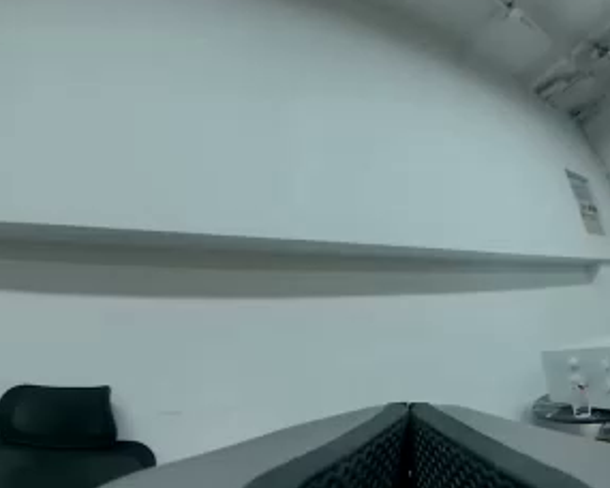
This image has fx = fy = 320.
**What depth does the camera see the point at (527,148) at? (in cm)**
183.0cm

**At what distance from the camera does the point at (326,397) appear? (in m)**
1.073m

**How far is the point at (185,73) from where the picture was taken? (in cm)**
119.0cm

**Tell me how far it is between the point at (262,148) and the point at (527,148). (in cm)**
183.1cm

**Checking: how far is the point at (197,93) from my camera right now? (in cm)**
117.6cm

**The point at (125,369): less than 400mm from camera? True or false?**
false

